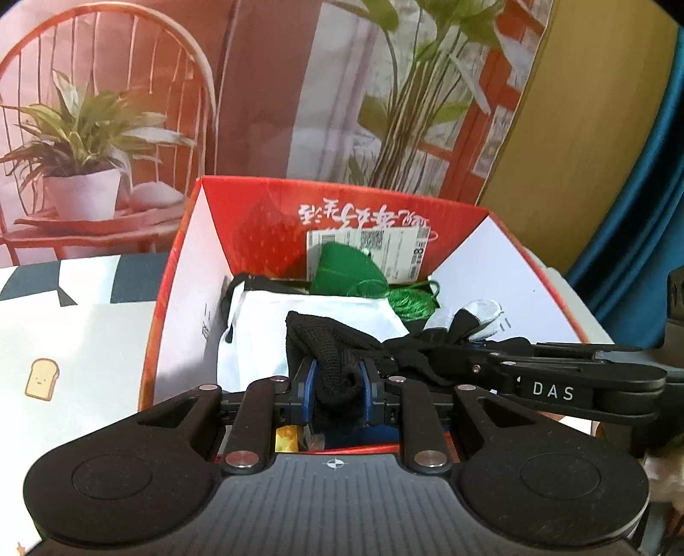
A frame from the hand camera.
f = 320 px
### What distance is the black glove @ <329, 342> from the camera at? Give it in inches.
roughly 6.2 in

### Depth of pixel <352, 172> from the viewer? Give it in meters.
roughly 0.495 m

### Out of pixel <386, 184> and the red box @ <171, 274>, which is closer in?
the red box @ <171, 274>

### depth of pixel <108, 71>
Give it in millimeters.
roughly 253 mm

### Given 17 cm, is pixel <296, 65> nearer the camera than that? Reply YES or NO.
NO

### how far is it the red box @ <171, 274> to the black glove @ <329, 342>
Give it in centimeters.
roughly 9.8 cm

